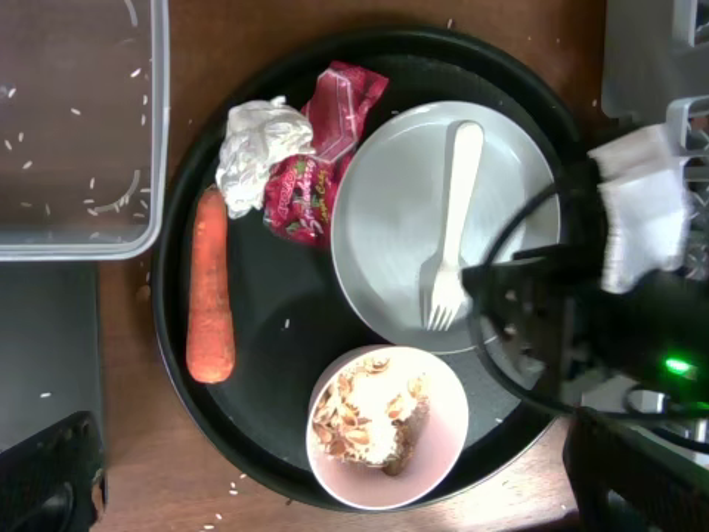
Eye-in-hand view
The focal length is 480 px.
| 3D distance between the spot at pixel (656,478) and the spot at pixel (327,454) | 30.0 cm |
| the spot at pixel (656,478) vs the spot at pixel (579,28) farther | The spot at pixel (579,28) |
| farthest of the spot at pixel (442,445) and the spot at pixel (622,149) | The spot at pixel (442,445) |
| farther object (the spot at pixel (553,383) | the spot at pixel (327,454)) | The spot at pixel (327,454) |
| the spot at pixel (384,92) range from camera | 34.9 cm |
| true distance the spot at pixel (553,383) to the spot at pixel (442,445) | 13.6 cm |
